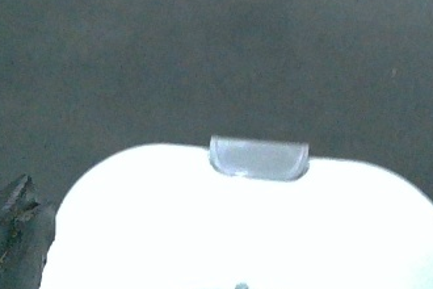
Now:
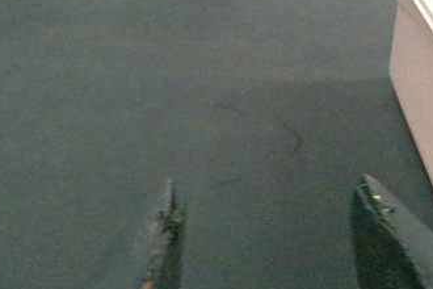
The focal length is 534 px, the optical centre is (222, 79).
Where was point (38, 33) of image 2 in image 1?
out of view
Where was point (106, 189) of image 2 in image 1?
out of view
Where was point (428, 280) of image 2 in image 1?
on the gripper
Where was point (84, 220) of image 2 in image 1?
out of view
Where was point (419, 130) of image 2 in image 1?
out of view
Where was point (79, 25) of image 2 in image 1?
[44, 94]
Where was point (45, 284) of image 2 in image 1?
out of view
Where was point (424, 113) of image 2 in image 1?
out of view
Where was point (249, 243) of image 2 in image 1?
out of view
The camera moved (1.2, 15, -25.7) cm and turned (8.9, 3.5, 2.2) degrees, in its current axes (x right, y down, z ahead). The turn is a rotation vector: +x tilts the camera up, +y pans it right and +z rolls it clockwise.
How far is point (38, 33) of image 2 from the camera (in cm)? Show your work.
Same point in image 1: out of view, so can't triangulate
Estimated depth ≈ 64.6 cm
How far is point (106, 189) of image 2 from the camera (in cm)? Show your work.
Same point in image 1: out of view, so can't triangulate
Estimated depth ≈ 41.3 cm
